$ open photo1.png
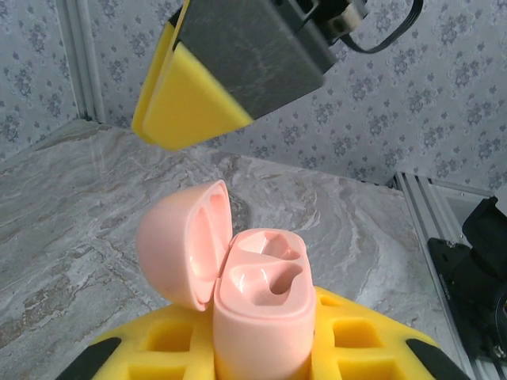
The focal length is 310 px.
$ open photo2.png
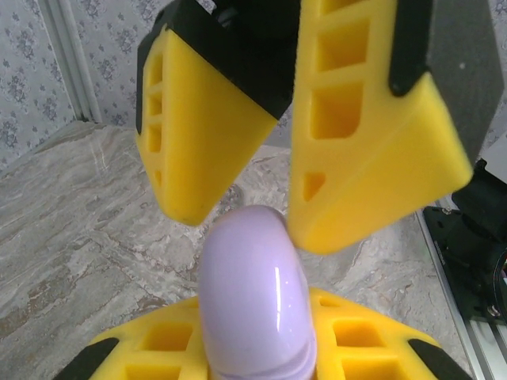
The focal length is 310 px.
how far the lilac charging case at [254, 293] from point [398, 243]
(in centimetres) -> ~46.2 centimetres
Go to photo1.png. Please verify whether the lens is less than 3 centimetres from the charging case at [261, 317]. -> No
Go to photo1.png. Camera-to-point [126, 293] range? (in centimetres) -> 36.6 centimetres or so.
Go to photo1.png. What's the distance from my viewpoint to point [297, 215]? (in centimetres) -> Maybe 52.4 centimetres.
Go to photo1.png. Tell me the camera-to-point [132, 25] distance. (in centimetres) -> It's about 62.4 centimetres away.
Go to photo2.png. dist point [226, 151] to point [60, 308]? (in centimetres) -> Roughly 34.8 centimetres in a straight line.
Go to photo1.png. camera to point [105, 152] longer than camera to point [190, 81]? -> Yes
